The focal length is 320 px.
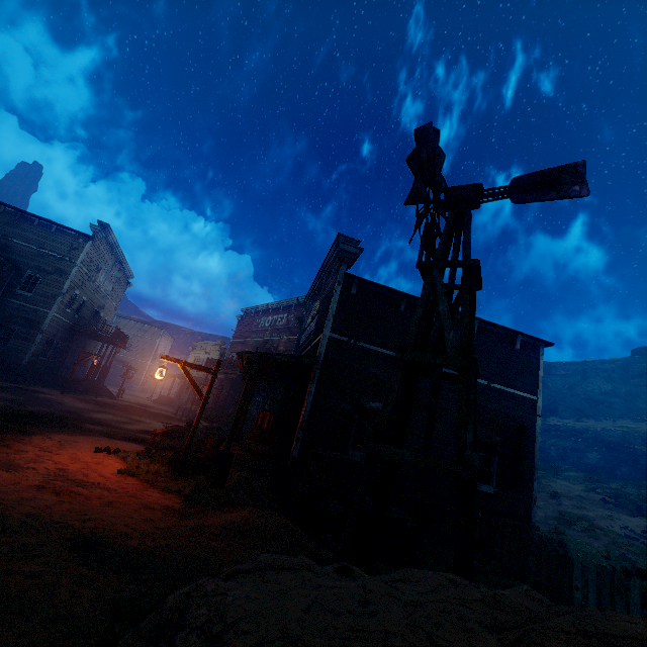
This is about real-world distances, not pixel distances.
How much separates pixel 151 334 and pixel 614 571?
198 feet

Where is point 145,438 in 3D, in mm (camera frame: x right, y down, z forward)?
(-7506, 4827, 13609)

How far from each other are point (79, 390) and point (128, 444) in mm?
18000

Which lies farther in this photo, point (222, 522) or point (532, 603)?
point (222, 522)

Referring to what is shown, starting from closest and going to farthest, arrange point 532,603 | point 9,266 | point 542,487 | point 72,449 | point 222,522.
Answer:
point 532,603 → point 222,522 → point 72,449 → point 9,266 → point 542,487

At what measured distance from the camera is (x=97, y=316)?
31.2 meters

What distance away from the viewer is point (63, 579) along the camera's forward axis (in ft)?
11.7

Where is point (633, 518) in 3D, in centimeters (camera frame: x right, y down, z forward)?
(2106, 1322, 2198)

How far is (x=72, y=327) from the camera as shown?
26.3m

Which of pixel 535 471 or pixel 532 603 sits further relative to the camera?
pixel 535 471

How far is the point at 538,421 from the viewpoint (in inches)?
439

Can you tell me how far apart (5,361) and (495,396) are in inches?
1127

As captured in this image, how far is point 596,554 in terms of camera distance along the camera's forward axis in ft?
46.3

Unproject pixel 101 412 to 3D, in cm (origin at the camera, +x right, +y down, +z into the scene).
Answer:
(-1223, 493, 1783)

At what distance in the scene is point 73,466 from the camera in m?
7.54

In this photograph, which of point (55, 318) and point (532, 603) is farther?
point (55, 318)

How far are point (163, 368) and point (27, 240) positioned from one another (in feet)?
74.0

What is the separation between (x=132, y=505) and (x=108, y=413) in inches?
584

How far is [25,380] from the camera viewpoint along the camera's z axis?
70.5ft

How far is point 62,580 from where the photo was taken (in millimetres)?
3564

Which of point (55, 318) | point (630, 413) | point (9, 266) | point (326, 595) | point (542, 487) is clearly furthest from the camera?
point (630, 413)

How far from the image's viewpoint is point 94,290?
28.4 m

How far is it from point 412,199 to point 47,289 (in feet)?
89.1
